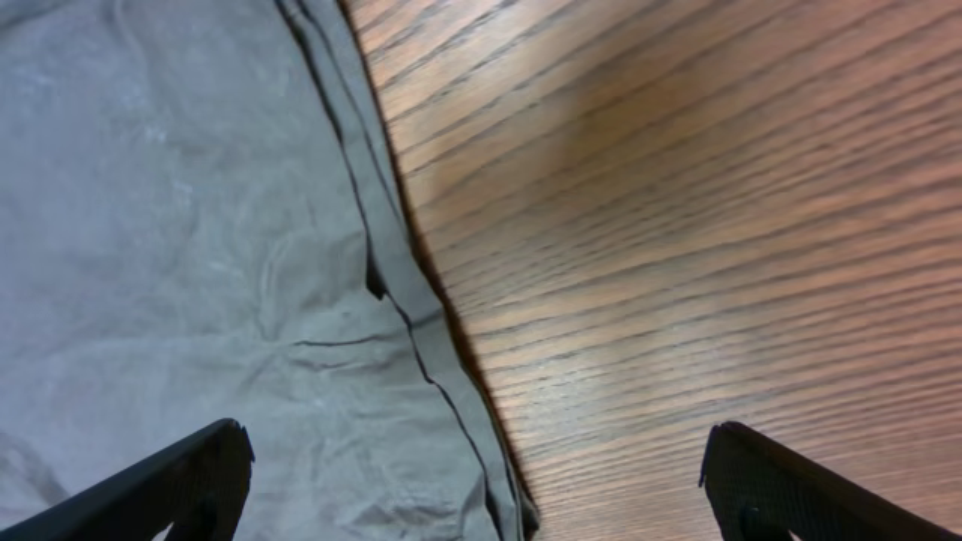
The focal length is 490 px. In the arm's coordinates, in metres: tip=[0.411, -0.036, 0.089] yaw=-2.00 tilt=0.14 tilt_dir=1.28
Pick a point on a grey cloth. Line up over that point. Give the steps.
Grey cloth: pixel (205, 230)
Going straight down, the gripper lands at: (513, 252)
Gap right in the picture ≈ -0.127 m
Gap up in the picture ≈ 0.000 m
Picture right, in the arm's axes = (cos(yaw), sin(yaw)) = (cos(-2.00), sin(-2.00)) = (-0.416, -0.909)
Picture up, in the arm's axes = (-sin(yaw), cos(yaw)) = (0.909, -0.416)
Move = gap right × picture right + gap up × picture up = -0.127 × (-0.416, -0.909) + 0.000 × (0.909, -0.416) = (0.053, 0.115) m
Target = tip + move = (0.411, -0.036) + (0.053, 0.115) = (0.464, 0.079) m
Distance to move = √(0.053² + 0.115²) = 0.127 m
Already lined up (within 0.02 m)? 0.127 ≥ 0.02, so no
